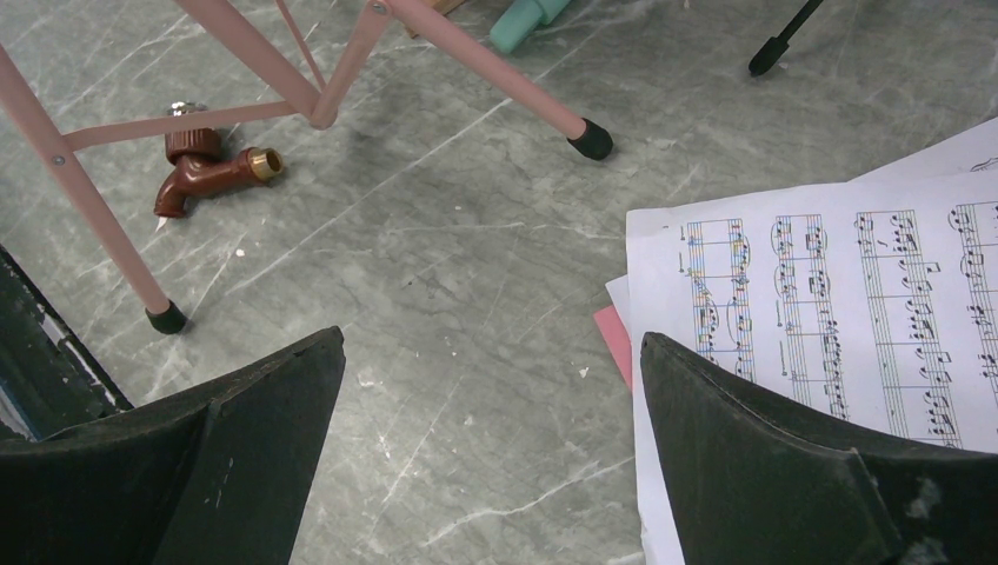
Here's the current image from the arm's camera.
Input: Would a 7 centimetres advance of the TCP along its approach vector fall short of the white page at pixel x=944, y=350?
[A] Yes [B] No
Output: B
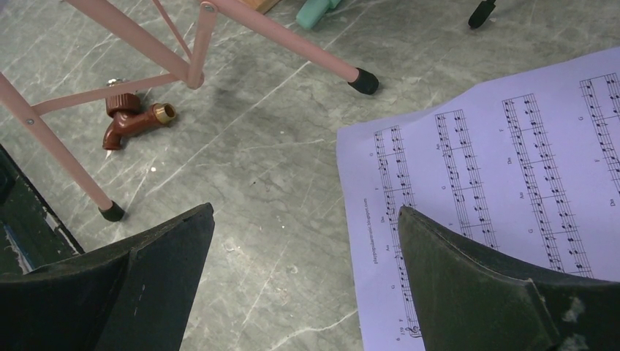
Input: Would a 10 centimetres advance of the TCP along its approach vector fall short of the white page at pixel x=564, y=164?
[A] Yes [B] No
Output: B
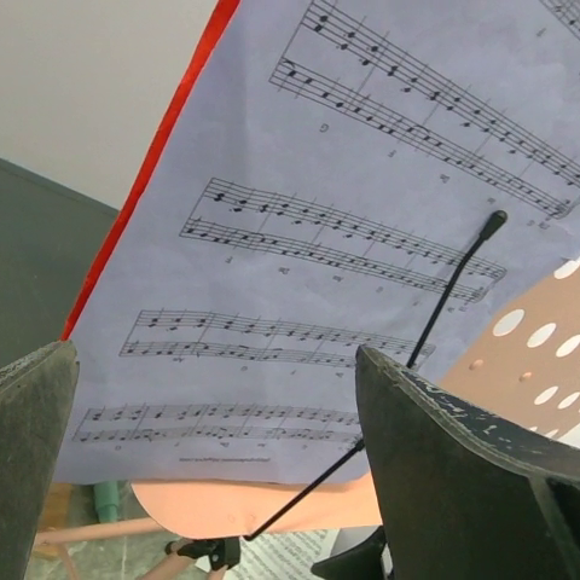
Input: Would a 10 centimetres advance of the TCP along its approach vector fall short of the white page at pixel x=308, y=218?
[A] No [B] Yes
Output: A
